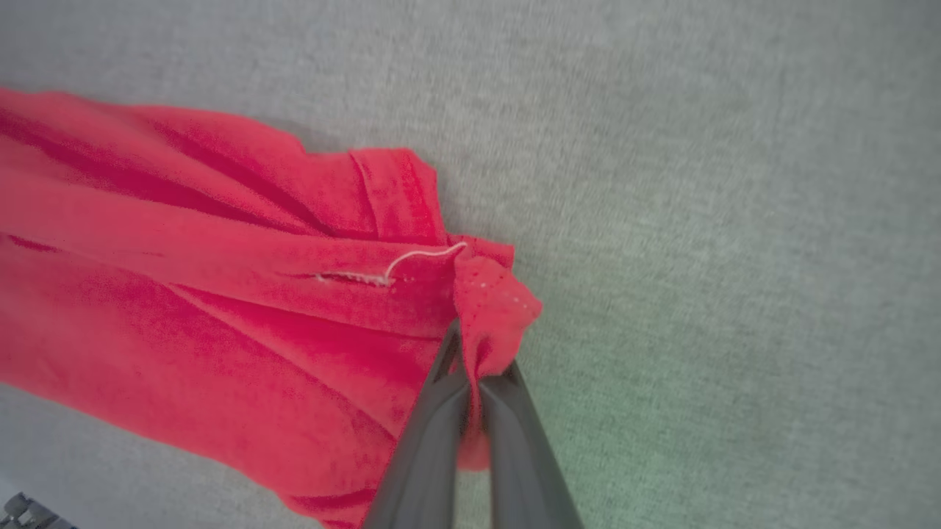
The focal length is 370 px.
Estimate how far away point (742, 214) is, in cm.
11.4
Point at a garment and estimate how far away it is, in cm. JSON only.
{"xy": [240, 278], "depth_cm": 11.8}
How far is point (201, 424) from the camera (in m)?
0.124
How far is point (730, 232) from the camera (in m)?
0.114
